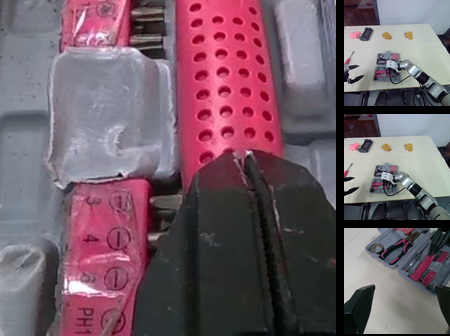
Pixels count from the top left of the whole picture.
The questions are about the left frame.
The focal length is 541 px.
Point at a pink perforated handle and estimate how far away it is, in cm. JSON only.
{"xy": [221, 30], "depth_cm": 12.4}
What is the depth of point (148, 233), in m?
0.11
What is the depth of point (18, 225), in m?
0.12
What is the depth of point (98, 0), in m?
0.13
